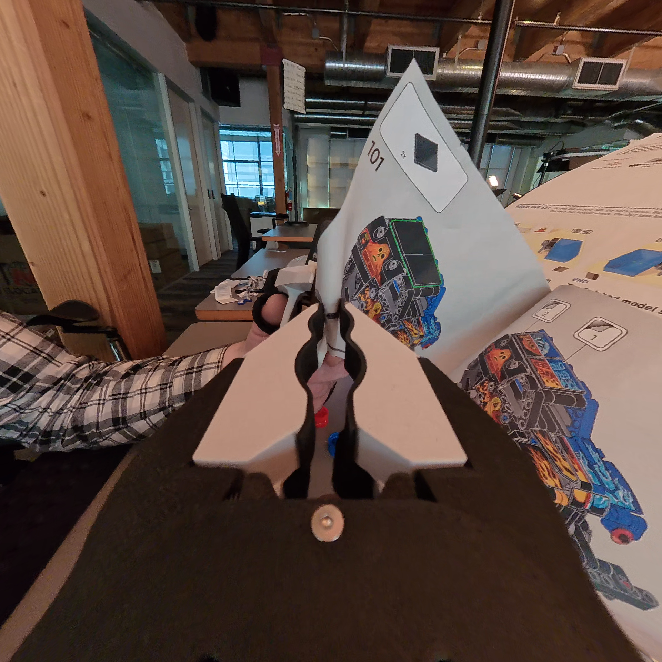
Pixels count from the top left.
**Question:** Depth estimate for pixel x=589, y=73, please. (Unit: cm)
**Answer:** 381.8

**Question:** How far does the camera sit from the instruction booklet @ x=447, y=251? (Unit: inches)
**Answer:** 6.4

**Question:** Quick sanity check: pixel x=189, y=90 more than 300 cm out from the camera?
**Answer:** yep

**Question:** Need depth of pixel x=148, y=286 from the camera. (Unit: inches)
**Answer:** 31.6

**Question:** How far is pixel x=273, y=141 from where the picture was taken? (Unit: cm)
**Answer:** 456.9

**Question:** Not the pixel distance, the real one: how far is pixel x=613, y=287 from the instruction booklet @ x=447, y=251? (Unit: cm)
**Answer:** 13.7

